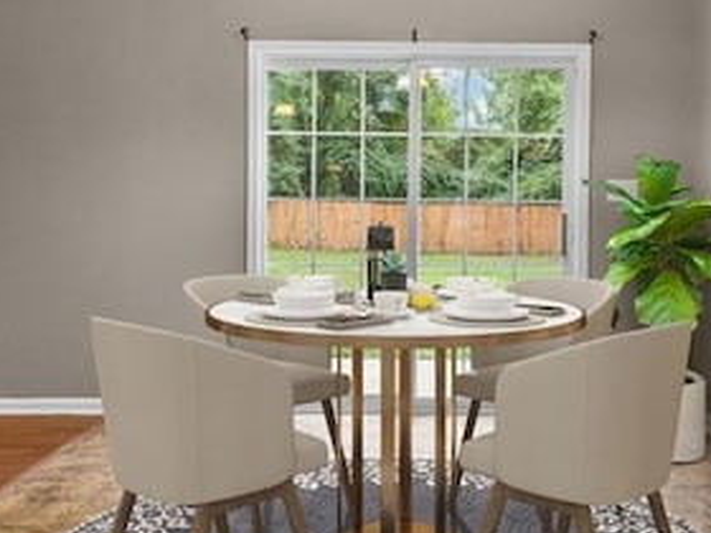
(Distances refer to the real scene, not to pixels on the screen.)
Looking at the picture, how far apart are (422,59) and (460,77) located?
231mm

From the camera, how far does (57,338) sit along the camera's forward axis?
14.8 ft

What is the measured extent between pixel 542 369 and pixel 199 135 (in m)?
2.94

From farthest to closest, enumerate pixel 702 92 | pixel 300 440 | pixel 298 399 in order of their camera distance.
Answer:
pixel 702 92 > pixel 298 399 > pixel 300 440

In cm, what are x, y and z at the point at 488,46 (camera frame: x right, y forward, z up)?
(73, 420, 120)

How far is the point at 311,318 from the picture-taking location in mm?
2303

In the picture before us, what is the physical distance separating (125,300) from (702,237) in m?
3.01

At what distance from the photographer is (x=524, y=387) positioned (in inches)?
76.8

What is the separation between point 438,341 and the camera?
207 centimetres

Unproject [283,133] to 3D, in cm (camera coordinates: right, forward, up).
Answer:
(-39, 440, 74)

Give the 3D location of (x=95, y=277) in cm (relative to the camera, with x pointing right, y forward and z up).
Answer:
(-139, 447, -5)

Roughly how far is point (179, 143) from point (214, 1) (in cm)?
79

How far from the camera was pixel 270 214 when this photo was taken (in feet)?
14.6

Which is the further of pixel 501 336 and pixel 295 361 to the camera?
pixel 295 361

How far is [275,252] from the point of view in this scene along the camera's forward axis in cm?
445

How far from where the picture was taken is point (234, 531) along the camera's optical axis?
9.47 ft

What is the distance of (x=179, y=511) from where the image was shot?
3.09 meters

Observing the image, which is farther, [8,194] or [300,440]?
[8,194]

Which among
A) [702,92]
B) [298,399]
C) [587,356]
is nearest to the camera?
[587,356]

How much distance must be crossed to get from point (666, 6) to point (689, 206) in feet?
4.64

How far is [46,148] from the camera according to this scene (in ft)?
14.5

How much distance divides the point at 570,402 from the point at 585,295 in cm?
118
